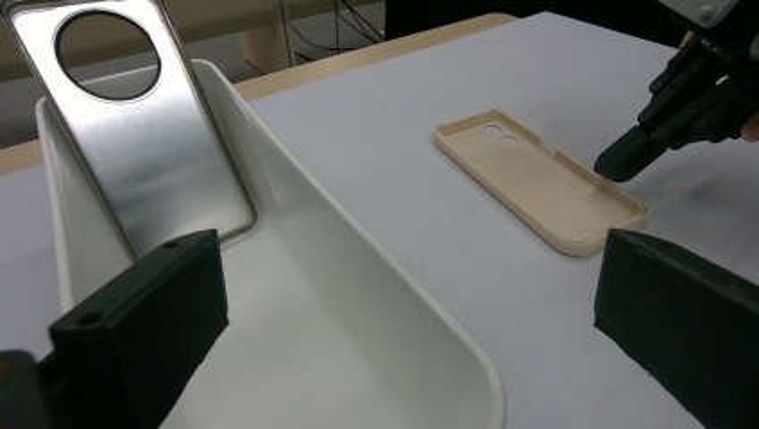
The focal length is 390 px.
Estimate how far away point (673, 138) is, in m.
0.252
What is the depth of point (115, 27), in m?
1.349
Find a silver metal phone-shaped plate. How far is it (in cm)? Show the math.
Pixel: (151, 151)
Edge pixels: (74, 142), (193, 80)
Apparent span = √((193 − 74)² + (142 − 80)²) = 134 px
True span ≈ 7.7 cm
Distance from the camera = focal length × true span / apparent span = 390 × 7.7 / 134 = 22.4 cm
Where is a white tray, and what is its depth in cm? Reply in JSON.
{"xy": [341, 353], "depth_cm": 20.6}
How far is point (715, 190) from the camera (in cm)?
30.8
